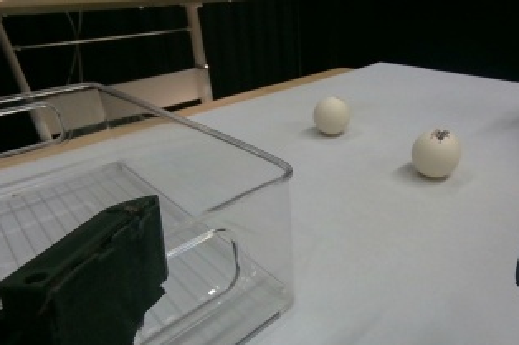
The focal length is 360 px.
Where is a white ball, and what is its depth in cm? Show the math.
Location: (437, 144)
Edge pixels: (412, 153), (460, 153)
Span in pixels = 460 − 412 = 48 px
Actual span ≈ 3.8 cm
Distance from the camera = focal length × actual span / span in pixels = 360 × 3.8 / 48 = 28.5 cm
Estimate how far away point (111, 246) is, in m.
0.068
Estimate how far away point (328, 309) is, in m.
0.191
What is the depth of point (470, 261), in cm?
22.0
